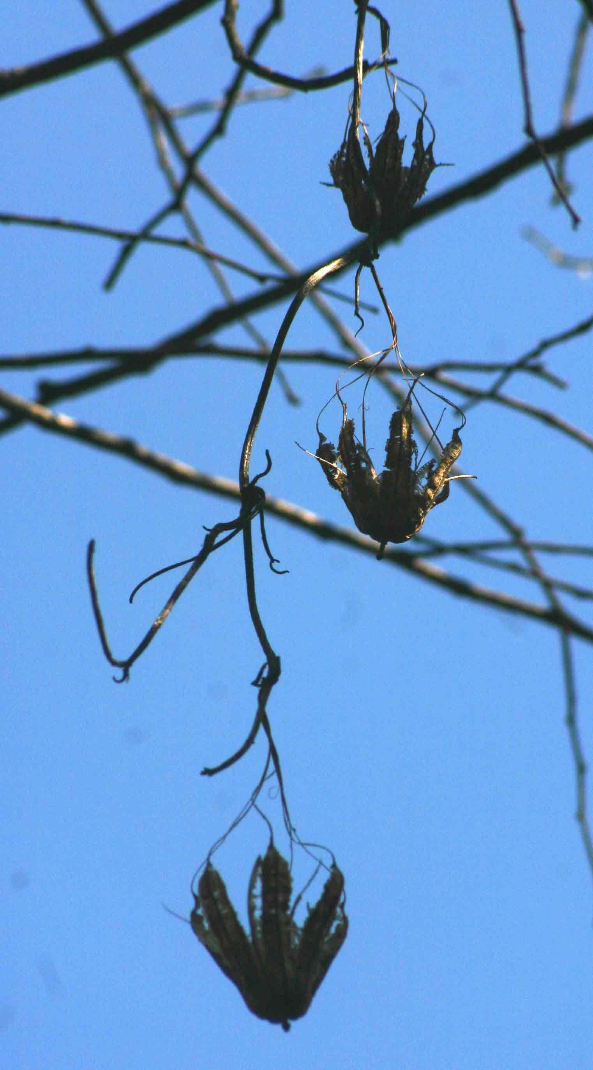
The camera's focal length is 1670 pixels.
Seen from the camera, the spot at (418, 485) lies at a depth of 42.8 cm.
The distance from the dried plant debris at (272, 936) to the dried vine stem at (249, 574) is 10.2 cm.
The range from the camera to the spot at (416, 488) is 42.7 cm.
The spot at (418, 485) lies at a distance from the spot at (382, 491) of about 1.0 cm.
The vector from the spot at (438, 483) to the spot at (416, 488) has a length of 0.6 cm.
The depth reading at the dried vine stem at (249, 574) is 37.9 cm.
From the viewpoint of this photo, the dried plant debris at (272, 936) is 42.1 cm away.
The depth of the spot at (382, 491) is 42.5 cm.
